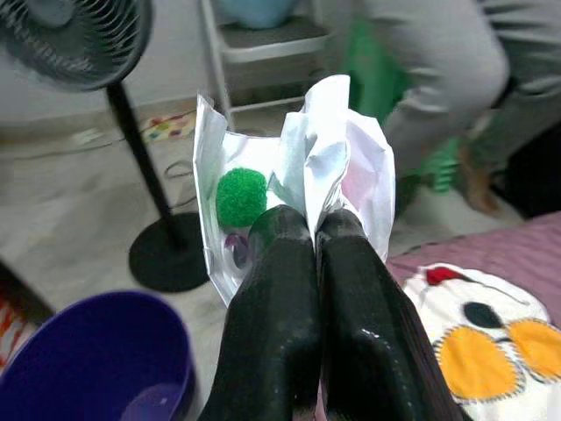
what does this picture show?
A gripper pinching a crumpled white sheet or bag in a room, with a fan, a blue container and a person's legs around it.

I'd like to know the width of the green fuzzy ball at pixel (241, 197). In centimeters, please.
1.6

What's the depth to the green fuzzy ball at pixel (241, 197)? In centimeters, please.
11.2

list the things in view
Black gripper fingers, a crumpled white sheet or bag, a green fuzzy ball, a black fan, a dark blue container, a stool or chair with a blue object on it, a person's legs, green material and pinkish fabric with a cartoon face.

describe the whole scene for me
A black two-fingered gripper is holding a crumpled white sheet or bag with a fuzzy green ball showing against it. Below it are a dark blue round container on the left and pinkish fabric with a cartoon face on the right. The blurry background has a black fan on a stand, a step stool or chair with a blue object on it, and a person's legs in light trousers.

